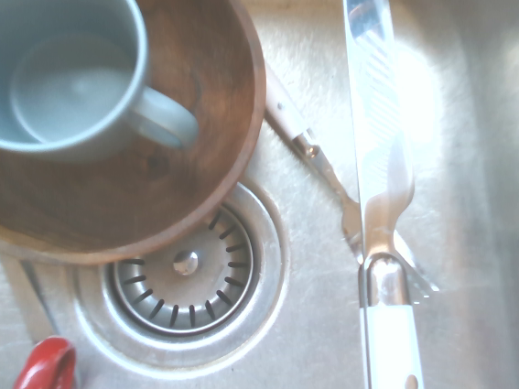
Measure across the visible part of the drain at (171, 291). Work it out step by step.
Physical size ≈ 7.5 cm
Edges: (129, 314), (251, 249)
Size in the image = √((251 − 129)² + (314 − 249)²) = 138 px
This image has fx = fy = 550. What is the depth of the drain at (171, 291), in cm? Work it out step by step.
Distance from the camera = focal length × physical size ÷ size in the image = 550 × 7.5 ÷ 138 = 29.9 cm
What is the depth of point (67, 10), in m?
0.276
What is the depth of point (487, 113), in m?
0.303
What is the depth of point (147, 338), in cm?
30.2
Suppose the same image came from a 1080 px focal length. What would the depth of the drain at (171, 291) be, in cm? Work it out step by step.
Distance from the camera = focal length × physical size ÷ size in the image = 1080 × 7.5 ÷ 138 = 58.7 cm
